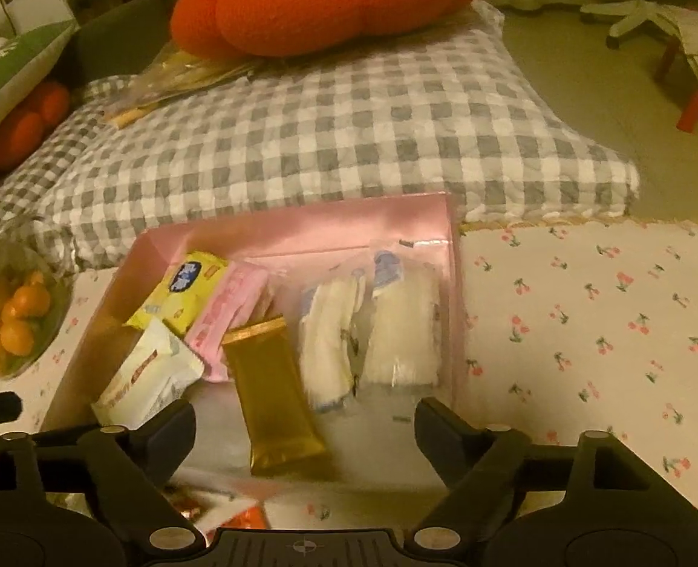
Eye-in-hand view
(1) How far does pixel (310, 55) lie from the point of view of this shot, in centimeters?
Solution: around 45.7 centimeters
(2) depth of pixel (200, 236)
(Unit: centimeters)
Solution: around 35.1 centimeters
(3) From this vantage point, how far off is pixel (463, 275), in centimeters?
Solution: around 30.2 centimeters
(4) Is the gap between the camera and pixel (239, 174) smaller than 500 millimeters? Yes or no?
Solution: yes
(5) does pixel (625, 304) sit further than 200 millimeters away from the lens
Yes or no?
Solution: yes
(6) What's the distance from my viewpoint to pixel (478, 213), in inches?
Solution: around 12.9 inches
